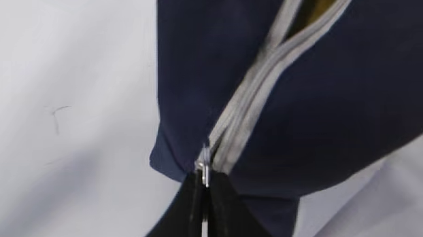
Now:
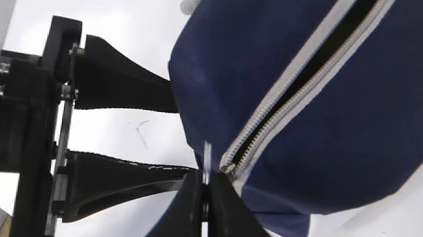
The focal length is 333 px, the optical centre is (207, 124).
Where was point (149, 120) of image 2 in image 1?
[69, 106]
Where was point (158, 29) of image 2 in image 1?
[106, 20]
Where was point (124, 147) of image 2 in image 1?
[30, 130]
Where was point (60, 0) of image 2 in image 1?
out of view
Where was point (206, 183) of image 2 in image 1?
on the gripper
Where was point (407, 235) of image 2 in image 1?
out of view
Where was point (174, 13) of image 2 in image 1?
[126, 9]
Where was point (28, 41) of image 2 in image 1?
out of view
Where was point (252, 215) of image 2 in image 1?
on the gripper
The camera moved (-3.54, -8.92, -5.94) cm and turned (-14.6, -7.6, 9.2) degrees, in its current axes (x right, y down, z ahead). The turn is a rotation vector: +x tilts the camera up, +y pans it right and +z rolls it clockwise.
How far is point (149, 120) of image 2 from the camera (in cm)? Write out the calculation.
Match in image 1: (69, 106)
Lens distortion: small
Corrected for the turn = (69, 106) rotated by (14.6, 7.6, -9.2) degrees = (106, 40)
Disparity in y = 40 − 120 = -80 px
Pixels from centre = 40 − 124 = -84 px
Depth = (focal length × move down − pixels from centre × move ahead) / disparity = (333 × (-8.92) − (-84) × (-5.94)) / (-80) = (-2970.36 − 498.96) / (-80) = -3469.32 / (-80) = 43.4 cm
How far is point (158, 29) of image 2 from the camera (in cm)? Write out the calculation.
Match in image 1: (106, 20)
Lens distortion: small
Corrected for the turn = (106, 20) rotated by (14.6, 7.6, -9.2) degrees = (121, -61)
Disparity in y = -61 − 29 = -90 px
Pixels from centre = -61 − 124 = -185 px
Depth = (focal length × move down − pixels from centre × move ahead) / disparity = (333 × (-8.92) − (-185) × (-5.94)) / (-90) = (-2970.36 − 1098.9) / (-90) = -4069.26 / (-90) = 45.2 cm
